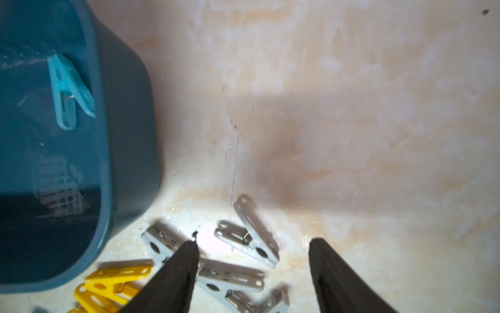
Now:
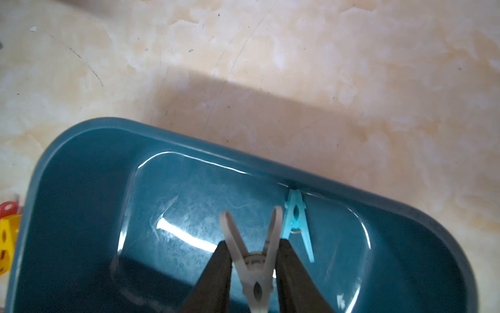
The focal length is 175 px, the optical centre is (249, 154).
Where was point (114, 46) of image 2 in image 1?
out of view
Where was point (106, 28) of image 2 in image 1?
out of view
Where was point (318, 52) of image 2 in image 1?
out of view
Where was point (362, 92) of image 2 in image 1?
out of view
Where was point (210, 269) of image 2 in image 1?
on the gripper
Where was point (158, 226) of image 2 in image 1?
out of view
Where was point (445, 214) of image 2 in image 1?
[207, 25]
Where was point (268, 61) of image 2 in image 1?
out of view
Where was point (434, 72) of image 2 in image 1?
out of view
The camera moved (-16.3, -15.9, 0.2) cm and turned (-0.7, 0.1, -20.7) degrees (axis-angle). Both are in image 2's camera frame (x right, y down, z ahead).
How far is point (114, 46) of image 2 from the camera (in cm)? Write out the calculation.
Same point in image 1: out of view, so can't triangulate
Depth by eye ≈ 16.4 cm
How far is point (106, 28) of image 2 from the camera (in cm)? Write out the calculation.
Same point in image 1: out of view, so can't triangulate
Depth by eye ≈ 16.4 cm
